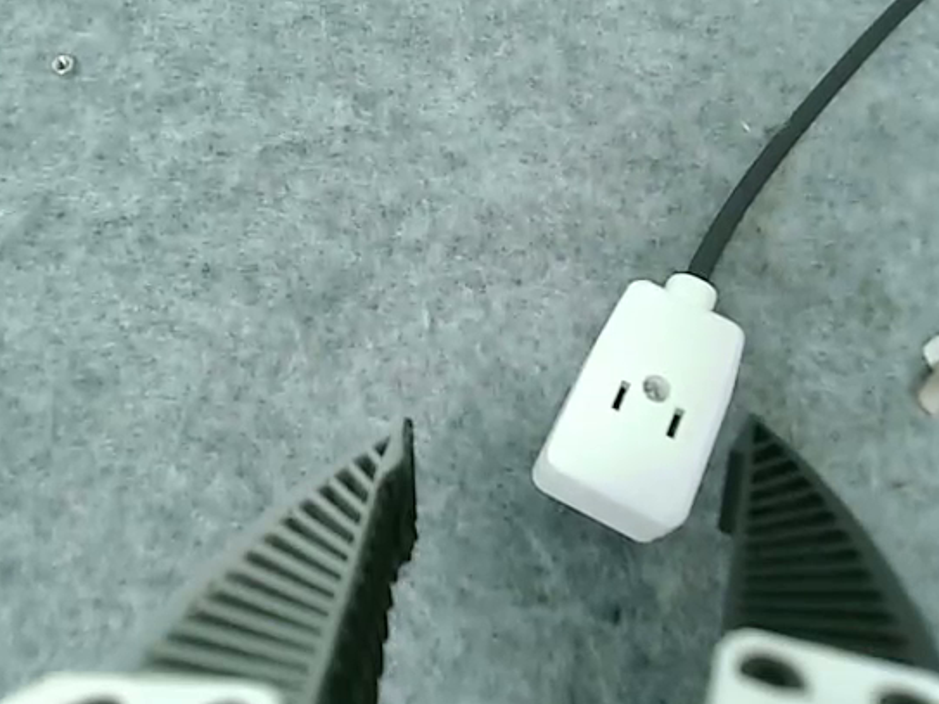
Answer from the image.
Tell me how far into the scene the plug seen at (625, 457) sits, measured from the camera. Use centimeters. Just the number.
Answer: 14.9
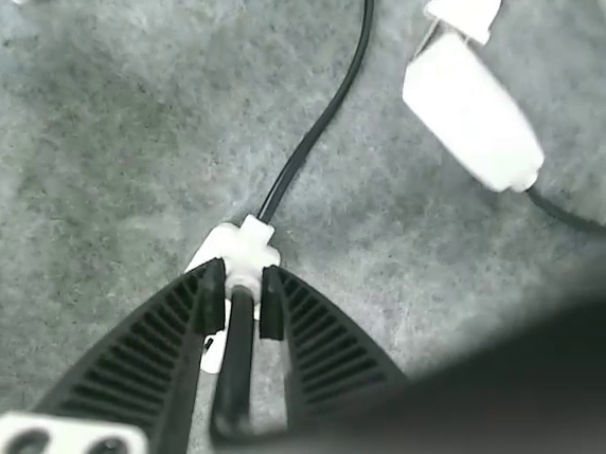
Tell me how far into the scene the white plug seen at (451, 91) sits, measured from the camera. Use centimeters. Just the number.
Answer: 15.1
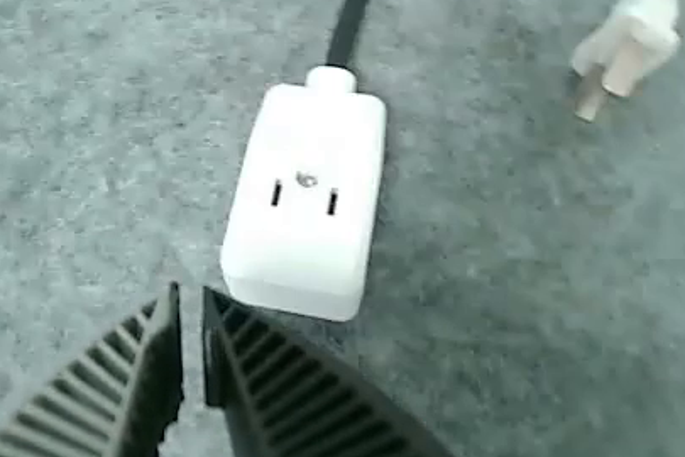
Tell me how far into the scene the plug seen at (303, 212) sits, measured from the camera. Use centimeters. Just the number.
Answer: 15.7
